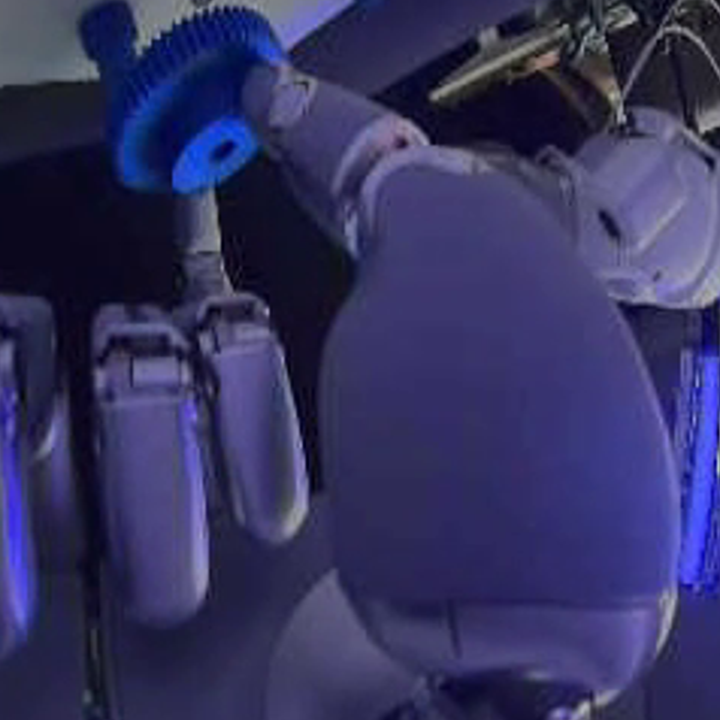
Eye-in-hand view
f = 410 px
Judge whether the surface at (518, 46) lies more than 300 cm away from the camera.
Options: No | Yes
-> No
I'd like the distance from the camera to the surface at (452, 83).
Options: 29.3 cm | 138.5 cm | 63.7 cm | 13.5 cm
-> 138.5 cm
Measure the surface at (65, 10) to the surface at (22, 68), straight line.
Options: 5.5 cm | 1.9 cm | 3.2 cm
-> 3.2 cm
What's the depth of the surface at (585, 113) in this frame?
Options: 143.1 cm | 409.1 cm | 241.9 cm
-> 143.1 cm
